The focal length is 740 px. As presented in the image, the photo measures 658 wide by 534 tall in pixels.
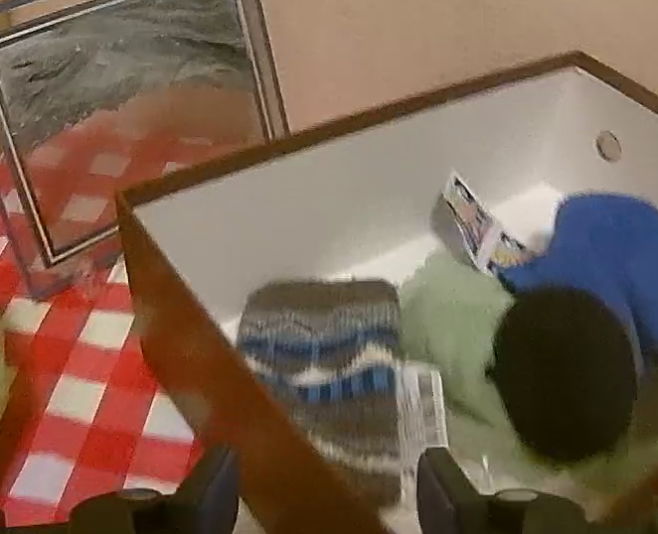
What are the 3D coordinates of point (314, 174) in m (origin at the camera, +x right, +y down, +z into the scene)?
(-0.008, -0.050, 0.400)

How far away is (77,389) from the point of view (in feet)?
1.269

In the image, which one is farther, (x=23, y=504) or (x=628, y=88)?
(x=628, y=88)

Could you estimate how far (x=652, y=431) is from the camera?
366 millimetres

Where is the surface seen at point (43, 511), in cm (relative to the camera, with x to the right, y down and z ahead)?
(-13.8, 11.8, 32.6)

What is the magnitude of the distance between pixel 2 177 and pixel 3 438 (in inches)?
5.76

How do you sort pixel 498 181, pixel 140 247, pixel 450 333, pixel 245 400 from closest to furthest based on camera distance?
1. pixel 245 400
2. pixel 140 247
3. pixel 450 333
4. pixel 498 181

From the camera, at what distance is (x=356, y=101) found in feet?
1.838

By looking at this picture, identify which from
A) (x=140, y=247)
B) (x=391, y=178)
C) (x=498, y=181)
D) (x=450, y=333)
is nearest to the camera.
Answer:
(x=140, y=247)

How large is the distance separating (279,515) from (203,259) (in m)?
0.147

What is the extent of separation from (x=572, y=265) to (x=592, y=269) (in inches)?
0.49

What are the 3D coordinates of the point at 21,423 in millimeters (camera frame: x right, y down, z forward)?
(-164, 83, 366)

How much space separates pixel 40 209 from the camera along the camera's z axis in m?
0.415

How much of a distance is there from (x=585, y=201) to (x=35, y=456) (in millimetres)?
334

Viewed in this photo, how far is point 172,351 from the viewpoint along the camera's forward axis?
0.343m

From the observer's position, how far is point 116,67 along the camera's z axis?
16.73 inches

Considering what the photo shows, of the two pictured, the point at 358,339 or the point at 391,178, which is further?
the point at 391,178

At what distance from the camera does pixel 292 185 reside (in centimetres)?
39.4

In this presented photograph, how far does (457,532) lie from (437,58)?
1.545ft

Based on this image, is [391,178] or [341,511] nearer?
[341,511]

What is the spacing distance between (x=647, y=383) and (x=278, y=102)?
1.013 feet

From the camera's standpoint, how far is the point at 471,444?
337 mm

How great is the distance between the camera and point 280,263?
1.396ft
